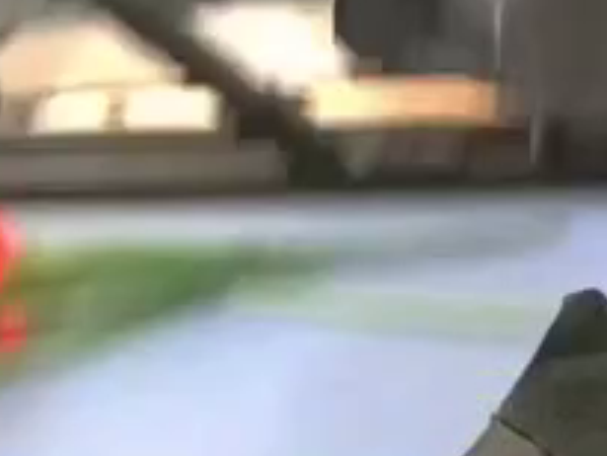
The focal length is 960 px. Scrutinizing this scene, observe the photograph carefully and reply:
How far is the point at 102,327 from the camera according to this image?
0.426 m

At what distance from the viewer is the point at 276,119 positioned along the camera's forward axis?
0.485 m

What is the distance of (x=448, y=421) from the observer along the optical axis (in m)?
0.342

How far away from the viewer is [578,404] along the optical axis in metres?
0.074

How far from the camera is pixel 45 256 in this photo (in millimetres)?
421

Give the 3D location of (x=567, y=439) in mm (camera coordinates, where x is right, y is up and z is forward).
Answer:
(19, -16, 69)

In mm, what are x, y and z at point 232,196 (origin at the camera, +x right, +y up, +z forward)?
(-33, 16, 506)

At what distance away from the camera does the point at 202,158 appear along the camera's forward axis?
52.2cm

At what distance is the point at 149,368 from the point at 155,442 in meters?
0.046

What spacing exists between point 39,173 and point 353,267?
188mm

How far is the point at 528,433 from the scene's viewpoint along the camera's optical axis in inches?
2.78

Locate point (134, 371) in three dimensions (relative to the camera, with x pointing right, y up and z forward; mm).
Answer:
(-62, -55, 401)

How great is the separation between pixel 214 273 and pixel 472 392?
137 millimetres

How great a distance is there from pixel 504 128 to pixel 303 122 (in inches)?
4.28

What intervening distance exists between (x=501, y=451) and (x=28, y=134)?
0.533m

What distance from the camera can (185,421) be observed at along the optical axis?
1.209 feet

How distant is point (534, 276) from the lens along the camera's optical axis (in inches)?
16.23

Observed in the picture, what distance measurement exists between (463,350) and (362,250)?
9.3 centimetres
